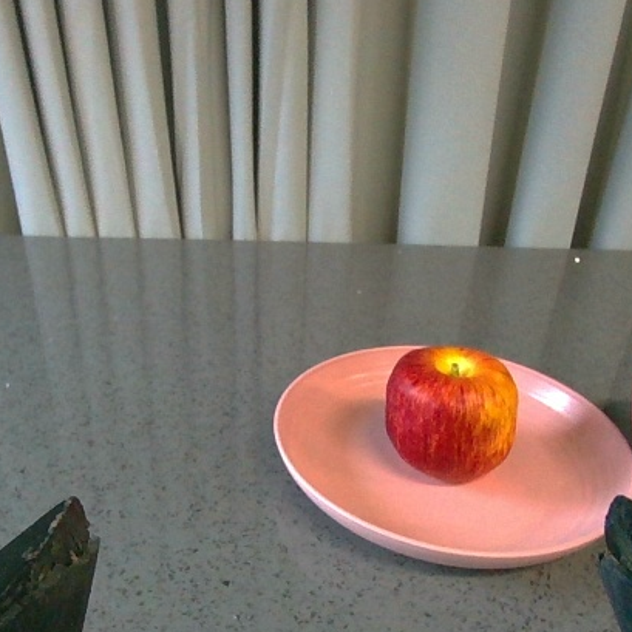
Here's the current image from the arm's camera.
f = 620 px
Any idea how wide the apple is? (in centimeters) Around 6.7 cm.
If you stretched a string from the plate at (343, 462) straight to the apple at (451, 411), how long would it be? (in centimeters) Around 7.4 cm.
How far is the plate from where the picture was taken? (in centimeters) Around 35.0 cm.
